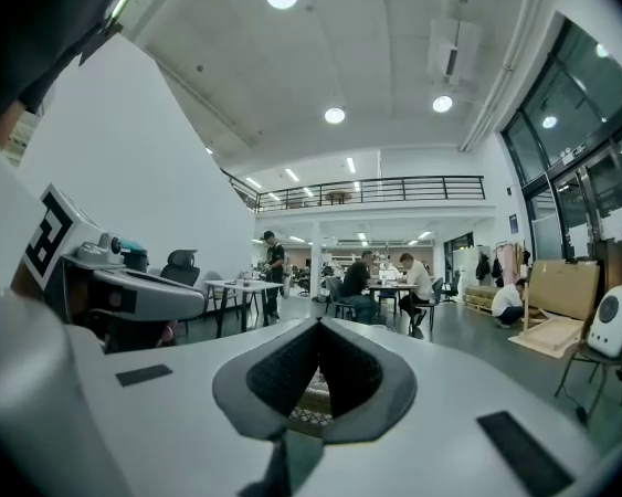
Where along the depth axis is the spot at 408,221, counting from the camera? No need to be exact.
4.4 m
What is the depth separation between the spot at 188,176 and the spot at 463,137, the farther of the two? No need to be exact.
1.4 m
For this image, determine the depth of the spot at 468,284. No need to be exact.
3.9 m
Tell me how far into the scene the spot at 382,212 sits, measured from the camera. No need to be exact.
4.3 m
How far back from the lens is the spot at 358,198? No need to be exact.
5.1 m
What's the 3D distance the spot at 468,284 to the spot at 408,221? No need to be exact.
2.8 m
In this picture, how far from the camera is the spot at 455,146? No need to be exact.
3.7 m
